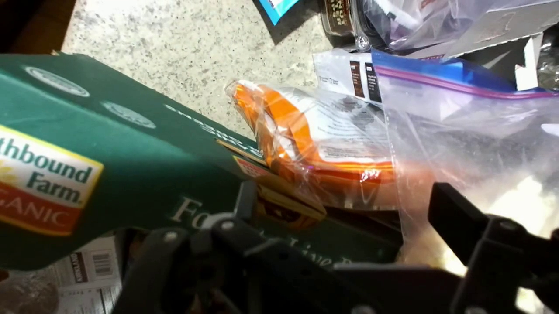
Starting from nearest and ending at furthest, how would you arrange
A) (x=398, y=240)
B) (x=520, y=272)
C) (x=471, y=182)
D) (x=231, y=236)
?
(x=520, y=272)
(x=231, y=236)
(x=471, y=182)
(x=398, y=240)

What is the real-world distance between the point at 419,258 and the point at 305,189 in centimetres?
9.8

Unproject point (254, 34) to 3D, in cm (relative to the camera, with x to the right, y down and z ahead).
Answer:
(-4.0, -18.0, 46.8)

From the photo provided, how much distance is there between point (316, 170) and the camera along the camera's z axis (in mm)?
240

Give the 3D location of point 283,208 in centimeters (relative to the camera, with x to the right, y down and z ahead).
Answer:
(0.1, 3.5, 22.0)

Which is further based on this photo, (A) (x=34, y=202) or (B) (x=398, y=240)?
(B) (x=398, y=240)

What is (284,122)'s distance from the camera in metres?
0.30

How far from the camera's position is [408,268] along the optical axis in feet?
0.32

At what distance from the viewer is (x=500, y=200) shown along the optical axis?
22.6 centimetres

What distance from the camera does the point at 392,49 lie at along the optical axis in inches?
14.20

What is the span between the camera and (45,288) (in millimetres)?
354

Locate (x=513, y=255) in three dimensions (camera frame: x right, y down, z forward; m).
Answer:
(0.066, 0.028, 0.091)

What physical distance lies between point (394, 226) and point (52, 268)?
0.38m

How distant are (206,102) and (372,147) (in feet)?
0.94

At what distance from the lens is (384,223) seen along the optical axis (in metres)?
0.27

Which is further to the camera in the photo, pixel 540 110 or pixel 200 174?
pixel 540 110

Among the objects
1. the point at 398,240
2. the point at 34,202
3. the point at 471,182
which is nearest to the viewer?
the point at 34,202

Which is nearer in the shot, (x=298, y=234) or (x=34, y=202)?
(x=34, y=202)

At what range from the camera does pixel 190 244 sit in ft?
0.36

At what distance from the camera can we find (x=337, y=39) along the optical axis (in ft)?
1.63

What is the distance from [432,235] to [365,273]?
0.521 ft

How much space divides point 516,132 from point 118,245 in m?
0.42

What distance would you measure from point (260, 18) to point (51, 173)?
36.8 centimetres
